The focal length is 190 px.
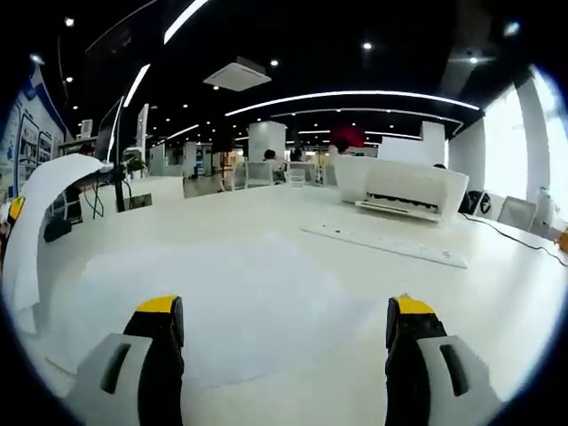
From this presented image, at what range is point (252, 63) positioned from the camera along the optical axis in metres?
2.285

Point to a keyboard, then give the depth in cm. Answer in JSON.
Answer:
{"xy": [382, 240], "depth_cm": 27.5}

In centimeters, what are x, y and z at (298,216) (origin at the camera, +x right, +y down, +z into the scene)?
(3.0, 0.2, 39.8)

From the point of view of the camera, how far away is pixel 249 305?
13.7 centimetres

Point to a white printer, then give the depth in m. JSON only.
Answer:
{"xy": [404, 188], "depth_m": 0.465}

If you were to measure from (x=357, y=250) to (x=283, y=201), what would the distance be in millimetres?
339

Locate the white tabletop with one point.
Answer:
(497,293)

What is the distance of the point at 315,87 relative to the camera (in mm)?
3337

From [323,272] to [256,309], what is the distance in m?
0.086

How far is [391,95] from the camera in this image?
10.153ft

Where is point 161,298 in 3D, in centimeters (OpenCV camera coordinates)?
(-7.3, 4.9, 8.5)

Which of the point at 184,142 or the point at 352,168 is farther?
the point at 184,142

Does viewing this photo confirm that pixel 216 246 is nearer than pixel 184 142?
Yes

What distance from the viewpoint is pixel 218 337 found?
101 mm

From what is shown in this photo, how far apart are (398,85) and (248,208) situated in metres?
4.000

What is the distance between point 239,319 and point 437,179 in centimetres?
55.1

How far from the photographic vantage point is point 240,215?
0.396 m

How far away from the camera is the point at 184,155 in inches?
172.00

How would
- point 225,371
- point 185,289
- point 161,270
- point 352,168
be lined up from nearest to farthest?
point 225,371, point 185,289, point 161,270, point 352,168

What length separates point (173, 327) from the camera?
0.067 metres
